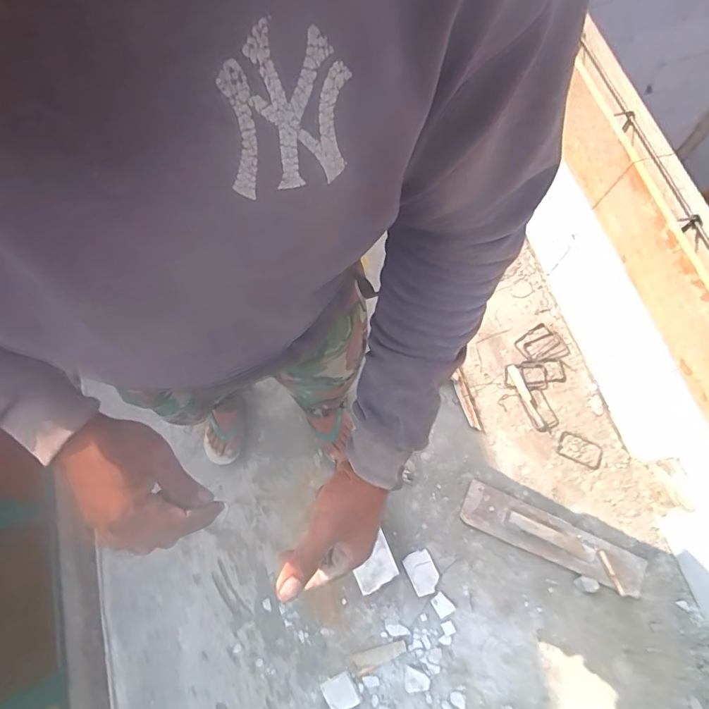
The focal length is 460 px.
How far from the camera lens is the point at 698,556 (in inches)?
45.89

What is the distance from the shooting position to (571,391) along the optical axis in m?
1.400

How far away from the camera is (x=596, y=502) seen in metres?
1.310

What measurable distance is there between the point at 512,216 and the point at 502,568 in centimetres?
118.0

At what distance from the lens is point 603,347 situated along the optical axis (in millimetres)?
1317

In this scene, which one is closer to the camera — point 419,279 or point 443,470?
point 419,279

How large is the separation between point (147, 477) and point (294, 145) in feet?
1.068

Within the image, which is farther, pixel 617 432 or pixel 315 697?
pixel 617 432

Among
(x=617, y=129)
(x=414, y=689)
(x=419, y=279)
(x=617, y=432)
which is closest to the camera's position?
(x=419, y=279)

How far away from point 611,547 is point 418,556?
528 millimetres

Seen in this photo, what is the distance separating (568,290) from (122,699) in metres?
1.667

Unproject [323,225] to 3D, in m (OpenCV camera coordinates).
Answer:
(-0.017, -0.070, 0.248)

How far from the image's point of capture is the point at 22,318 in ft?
0.866

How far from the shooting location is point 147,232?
212 millimetres

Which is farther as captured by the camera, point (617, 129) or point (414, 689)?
point (414, 689)

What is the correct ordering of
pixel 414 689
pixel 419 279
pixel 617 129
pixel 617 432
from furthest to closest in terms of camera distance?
pixel 617 432 > pixel 414 689 > pixel 617 129 > pixel 419 279

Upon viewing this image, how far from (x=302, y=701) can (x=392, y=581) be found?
0.363 m

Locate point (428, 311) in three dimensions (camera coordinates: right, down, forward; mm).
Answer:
(65, -38, 400)

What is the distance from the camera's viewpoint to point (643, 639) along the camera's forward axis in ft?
3.974

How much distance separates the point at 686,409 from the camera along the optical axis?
1.040m

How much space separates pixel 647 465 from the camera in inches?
49.49

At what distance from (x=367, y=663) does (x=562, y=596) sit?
0.554 m

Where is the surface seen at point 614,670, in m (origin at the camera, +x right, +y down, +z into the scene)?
(0.669, 0.815, 1.183)
